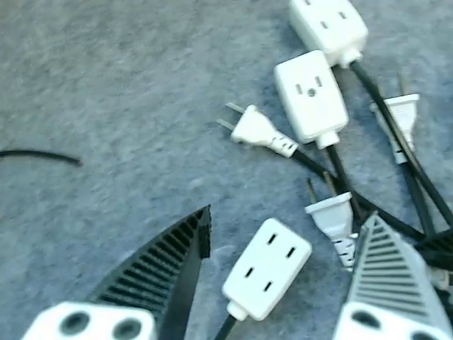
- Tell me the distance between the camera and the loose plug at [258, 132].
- 7.8 in
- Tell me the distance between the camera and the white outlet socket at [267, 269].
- 6.6 in
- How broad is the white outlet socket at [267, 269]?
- 1.1 in
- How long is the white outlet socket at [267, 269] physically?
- 2.3 in
